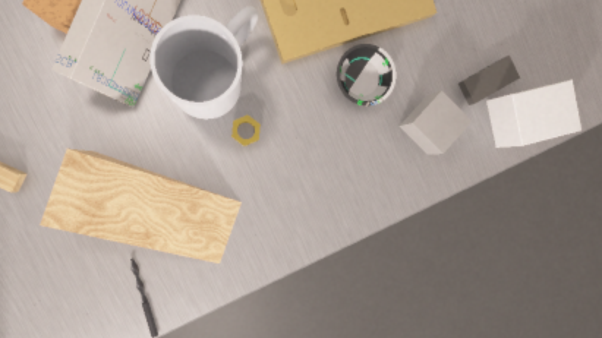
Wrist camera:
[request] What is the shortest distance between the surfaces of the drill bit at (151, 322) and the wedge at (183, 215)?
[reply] Around 0.019 m.
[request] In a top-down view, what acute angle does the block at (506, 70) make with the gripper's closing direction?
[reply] Around 29°.
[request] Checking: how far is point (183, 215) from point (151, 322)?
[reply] Around 0.110 m.
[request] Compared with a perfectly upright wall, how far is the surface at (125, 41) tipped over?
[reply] Around 25°.
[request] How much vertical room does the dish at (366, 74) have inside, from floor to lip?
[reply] Around 0.019 m.
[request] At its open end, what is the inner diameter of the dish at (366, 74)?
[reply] Around 0.052 m.
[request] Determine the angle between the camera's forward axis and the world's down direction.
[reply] Around 7°.
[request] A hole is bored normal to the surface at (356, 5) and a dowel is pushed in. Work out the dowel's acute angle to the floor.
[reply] Around 90°.
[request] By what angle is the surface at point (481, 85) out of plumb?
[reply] Around 90°.
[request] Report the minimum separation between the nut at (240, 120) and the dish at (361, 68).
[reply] Around 0.082 m.
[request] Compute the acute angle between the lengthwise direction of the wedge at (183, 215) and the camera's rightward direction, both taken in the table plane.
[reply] Around 20°.
